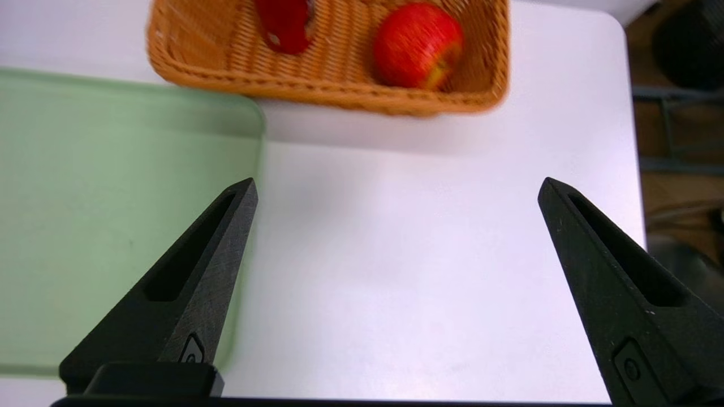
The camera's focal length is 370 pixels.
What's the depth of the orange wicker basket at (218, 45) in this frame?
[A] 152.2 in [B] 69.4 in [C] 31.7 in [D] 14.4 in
[D]
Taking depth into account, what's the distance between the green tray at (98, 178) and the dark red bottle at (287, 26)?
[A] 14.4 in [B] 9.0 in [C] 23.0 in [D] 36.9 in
[B]
